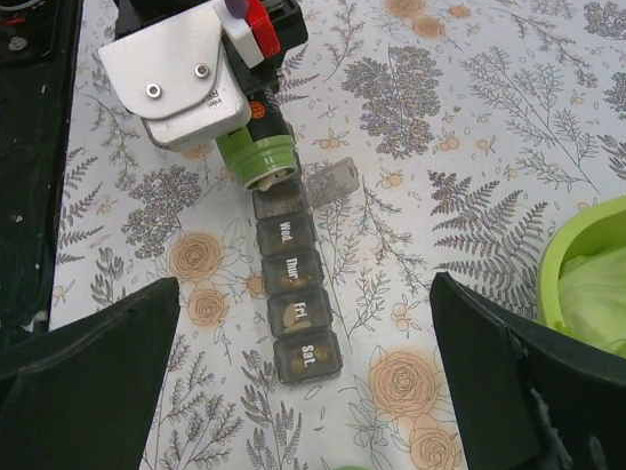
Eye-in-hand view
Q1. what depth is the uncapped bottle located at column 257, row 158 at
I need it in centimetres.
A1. ~28.4 cm

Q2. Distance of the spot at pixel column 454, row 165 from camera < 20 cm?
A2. no

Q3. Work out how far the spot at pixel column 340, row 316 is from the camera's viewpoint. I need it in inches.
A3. ~12.0 in

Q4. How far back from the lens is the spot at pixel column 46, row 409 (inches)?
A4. ~3.0 in

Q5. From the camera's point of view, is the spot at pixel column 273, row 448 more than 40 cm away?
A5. no

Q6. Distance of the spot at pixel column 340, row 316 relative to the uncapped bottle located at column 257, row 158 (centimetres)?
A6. ~11.9 cm

